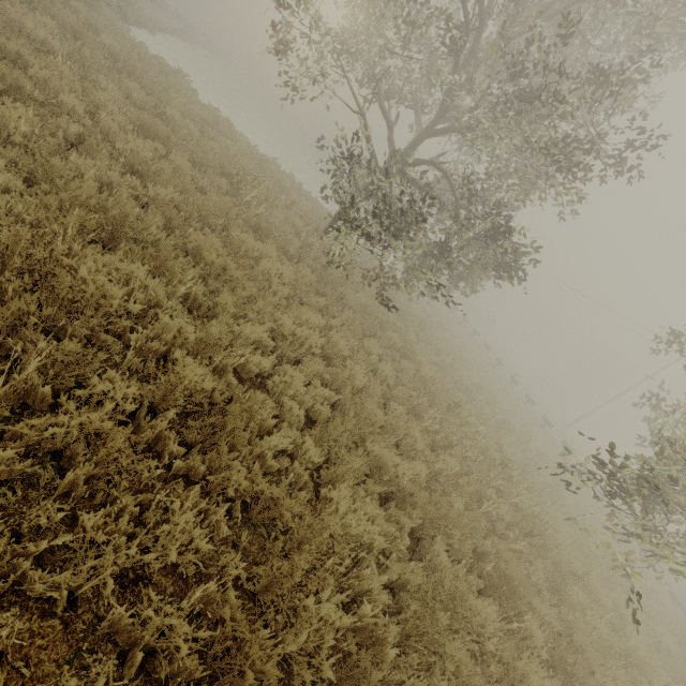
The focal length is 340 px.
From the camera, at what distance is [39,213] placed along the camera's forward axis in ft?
12.1

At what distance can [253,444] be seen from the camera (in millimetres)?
4012

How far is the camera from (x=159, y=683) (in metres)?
2.25

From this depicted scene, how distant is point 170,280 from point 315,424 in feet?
9.69

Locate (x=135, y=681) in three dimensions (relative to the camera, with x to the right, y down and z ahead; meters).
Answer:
(-1.25, 2.04, 2.06)

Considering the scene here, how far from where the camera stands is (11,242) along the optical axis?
3.16 meters

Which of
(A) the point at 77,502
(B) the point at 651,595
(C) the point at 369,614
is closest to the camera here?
(A) the point at 77,502

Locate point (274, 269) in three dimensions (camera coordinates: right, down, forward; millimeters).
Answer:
(-1413, -1524, 7121)

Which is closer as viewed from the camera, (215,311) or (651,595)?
(215,311)

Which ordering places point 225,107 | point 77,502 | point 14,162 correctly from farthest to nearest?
point 225,107, point 14,162, point 77,502

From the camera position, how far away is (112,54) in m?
10.2

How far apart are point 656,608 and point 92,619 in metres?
16.3

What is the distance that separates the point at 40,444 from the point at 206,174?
7.87 m

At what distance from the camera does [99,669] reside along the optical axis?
2025mm

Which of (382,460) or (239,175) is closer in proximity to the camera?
(382,460)

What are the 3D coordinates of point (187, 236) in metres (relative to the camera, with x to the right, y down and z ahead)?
(-2.73, -1.87, 6.01)

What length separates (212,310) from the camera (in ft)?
17.2

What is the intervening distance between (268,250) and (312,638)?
21.6 feet

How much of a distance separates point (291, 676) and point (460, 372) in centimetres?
1414

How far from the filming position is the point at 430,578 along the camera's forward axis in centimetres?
439

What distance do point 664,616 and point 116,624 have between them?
1632cm

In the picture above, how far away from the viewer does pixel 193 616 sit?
2.63m

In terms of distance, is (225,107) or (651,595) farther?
(225,107)
